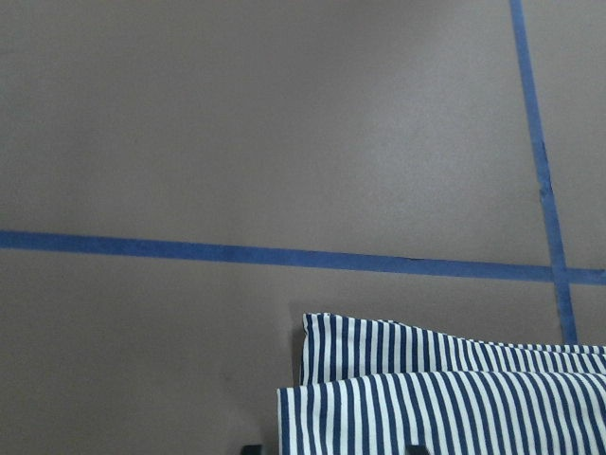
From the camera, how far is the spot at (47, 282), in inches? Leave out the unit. 9.3
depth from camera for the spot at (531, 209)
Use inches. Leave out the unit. 11.2
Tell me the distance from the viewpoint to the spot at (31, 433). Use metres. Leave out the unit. 0.212
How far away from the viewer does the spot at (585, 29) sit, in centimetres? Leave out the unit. 34.0
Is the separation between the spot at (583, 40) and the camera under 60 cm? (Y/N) Y
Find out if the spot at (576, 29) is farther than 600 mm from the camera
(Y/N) N
